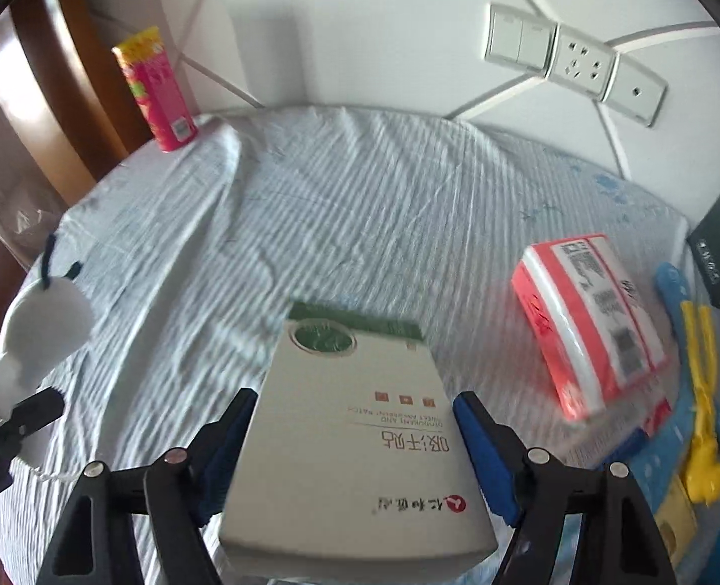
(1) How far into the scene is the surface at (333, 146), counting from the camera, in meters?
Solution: Approx. 0.328 meters
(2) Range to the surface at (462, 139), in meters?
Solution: Approx. 0.328 meters
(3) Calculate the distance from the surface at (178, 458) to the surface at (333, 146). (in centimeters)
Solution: Approx. 34.0 centimeters
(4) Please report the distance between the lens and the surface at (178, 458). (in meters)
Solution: Approx. 0.062 meters
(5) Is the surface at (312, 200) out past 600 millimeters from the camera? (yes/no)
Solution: No
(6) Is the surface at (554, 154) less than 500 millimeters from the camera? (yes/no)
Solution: Yes
